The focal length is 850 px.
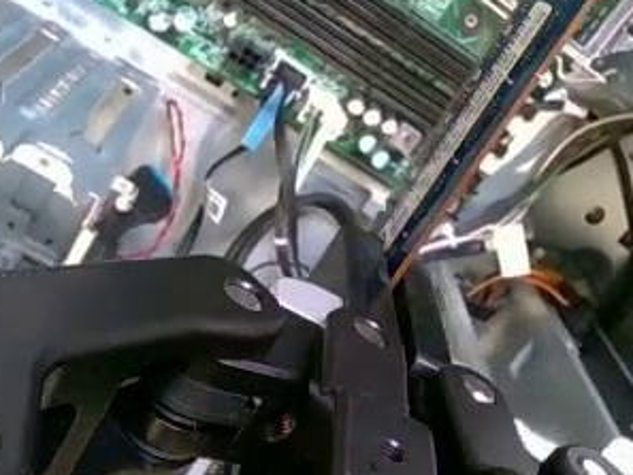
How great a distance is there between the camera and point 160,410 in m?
0.103

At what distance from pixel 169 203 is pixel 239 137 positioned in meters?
0.052

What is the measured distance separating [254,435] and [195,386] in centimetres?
1.2

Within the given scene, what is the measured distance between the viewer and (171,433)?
0.105 meters

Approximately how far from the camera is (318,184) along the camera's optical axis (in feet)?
1.364

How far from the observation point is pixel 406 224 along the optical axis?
0.478 feet

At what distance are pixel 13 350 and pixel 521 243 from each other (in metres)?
0.336

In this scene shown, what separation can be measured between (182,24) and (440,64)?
11.3 cm

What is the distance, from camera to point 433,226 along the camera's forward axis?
0.470ft

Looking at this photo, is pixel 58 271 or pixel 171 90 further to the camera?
pixel 171 90

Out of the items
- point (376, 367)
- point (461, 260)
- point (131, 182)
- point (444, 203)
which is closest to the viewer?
point (376, 367)

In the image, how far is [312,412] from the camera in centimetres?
10.0

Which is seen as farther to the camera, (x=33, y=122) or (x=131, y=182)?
(x=131, y=182)

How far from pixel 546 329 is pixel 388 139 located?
0.113m

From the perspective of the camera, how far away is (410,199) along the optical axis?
146mm

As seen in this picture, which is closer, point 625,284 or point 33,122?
point 33,122

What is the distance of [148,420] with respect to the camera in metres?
0.103

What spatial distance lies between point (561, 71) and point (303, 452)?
1.060 feet

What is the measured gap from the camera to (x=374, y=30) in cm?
37.3

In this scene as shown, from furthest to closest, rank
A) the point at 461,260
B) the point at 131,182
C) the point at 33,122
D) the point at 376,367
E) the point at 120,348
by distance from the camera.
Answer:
the point at 461,260
the point at 131,182
the point at 33,122
the point at 376,367
the point at 120,348

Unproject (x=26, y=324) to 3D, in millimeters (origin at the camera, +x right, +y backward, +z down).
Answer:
(-29, -84, 9)

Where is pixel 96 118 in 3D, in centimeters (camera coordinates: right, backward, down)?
(-8.1, -31.9, -4.4)

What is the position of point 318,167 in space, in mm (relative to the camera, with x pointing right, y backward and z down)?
(1, -412, -33)
